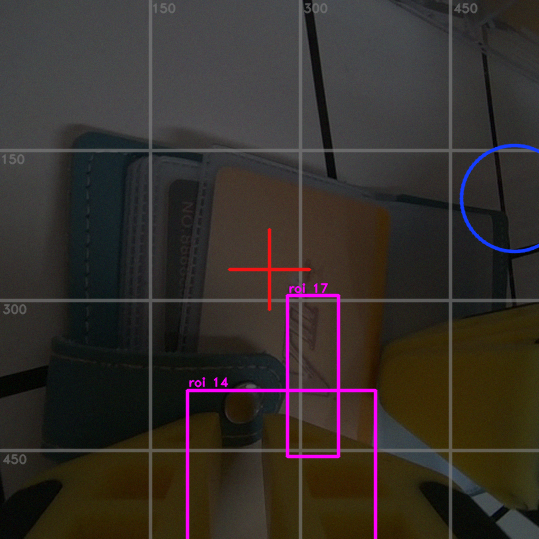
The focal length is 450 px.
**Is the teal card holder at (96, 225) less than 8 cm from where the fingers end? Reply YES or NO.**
YES

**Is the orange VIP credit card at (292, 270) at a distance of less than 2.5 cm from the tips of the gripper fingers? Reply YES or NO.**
NO

